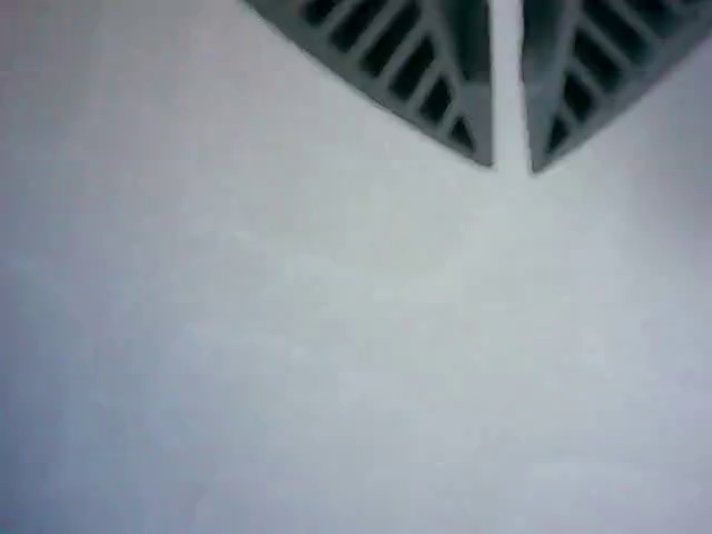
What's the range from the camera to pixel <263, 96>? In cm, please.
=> 19.2cm
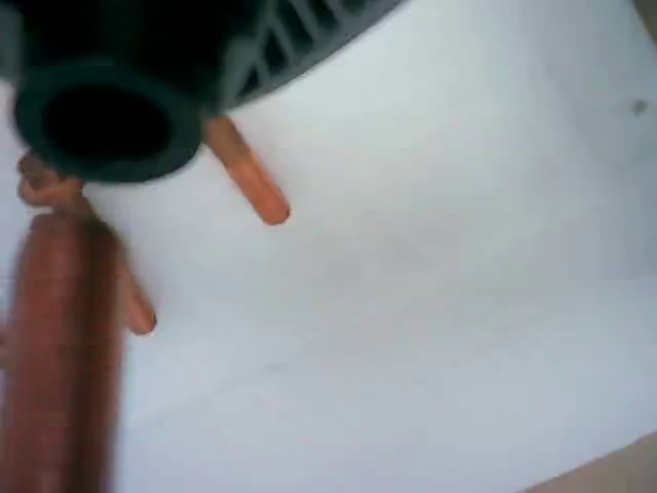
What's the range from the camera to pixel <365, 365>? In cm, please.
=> 24.5cm
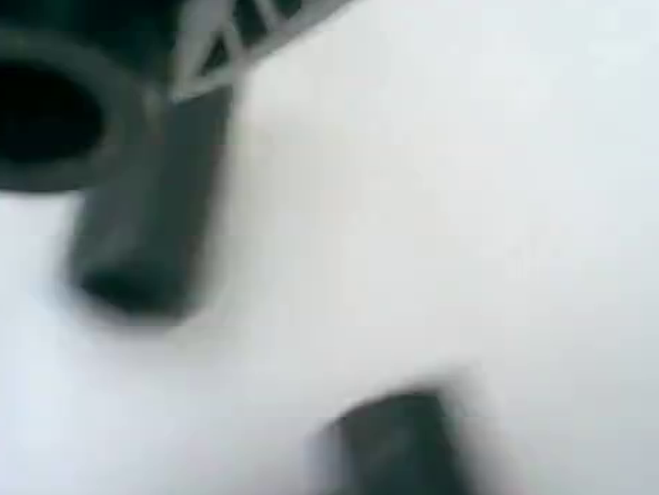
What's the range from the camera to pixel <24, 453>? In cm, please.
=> 26.0cm
